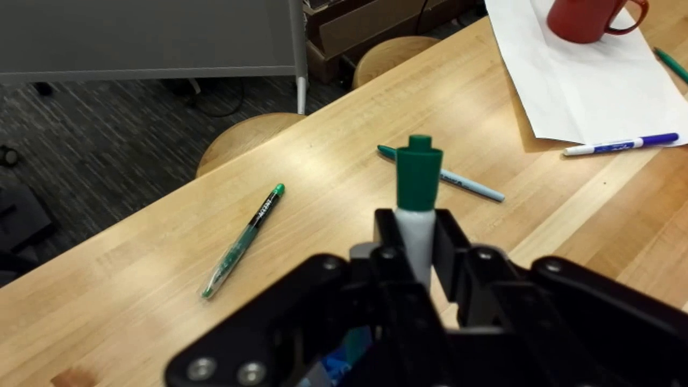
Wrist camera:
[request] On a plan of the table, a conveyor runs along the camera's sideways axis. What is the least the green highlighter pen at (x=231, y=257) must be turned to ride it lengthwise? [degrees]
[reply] 63
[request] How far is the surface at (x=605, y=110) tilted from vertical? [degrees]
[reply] 89
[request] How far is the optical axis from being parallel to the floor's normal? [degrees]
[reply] 30
